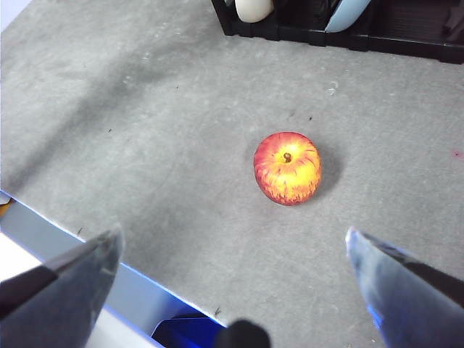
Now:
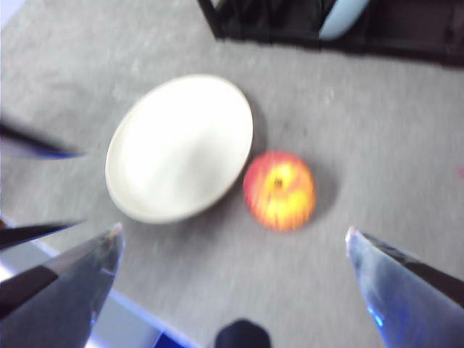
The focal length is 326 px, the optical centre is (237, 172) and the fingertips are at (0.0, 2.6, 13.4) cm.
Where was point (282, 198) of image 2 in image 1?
[290, 172]
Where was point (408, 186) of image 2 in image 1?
[407, 166]
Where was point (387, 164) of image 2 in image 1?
[387, 146]
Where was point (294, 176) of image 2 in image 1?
[302, 152]
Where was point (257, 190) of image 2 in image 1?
[267, 164]
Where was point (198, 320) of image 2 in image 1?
[207, 288]
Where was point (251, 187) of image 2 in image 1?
[261, 161]
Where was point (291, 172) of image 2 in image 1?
[300, 147]
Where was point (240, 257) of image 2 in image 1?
[248, 229]
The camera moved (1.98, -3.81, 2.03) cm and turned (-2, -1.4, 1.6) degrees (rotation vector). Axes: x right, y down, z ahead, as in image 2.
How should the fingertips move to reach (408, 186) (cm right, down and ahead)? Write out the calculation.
Match in image 1: (407, 166)
Lens distortion: small
Without the rotation = (407, 166) rotated by (2, 1.4, -1.6) degrees = (417, 150)
Shift in y = 150 − 186 = -36 px
Pixels from centre = 150 − 172 = -22 px
Depth = (focal length × move down − pixels from centre × move ahead) / shift = (326 × (-3.81) − (-22) × 2.03) / (-36) = (-1242.06 − (-44.66)) / (-36) = -1197.4 / (-36) = 33.3 cm
Right of the camera ≈ 17.3 cm
Down from the camera ≈ 1.4 cm
Offset = (right, down, depth) − fingertips = (17.3, 1.4, 33.3) − (0.0, 2.6, 13.4) = (17.3, -1.2, 19.9) cm
Between the fingers? no
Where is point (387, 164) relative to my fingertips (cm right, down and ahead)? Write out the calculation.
Match in image 1: (387, 146)
Lens distortion: small
Without the rotation = (387, 146) rotated by (2, 1.4, -1.6) degrees = (396, 130)
Shift in y = 130 − 164 = -34 px
Pixels from centre = 130 − 172 = -42 px
Depth = (focal length × move down − pixels from centre × move ahead) / shift = (326 × (-3.81) − (-42) × 2.03) / (-34) = (-1242.06 − (-85.26)) / (-34) = -1156.8 / (-34) = 34.0 cm
Right of the camera ≈ 15.5 cm
Down from the camera ≈ -0.9 cm
Offset = (right, down, depth) − fingertips = (15.5, -0.9, 34.0) − (0.0, 2.6, 13.4) = (15.5, -3.5, 20.6) cm
Between the fingers? no
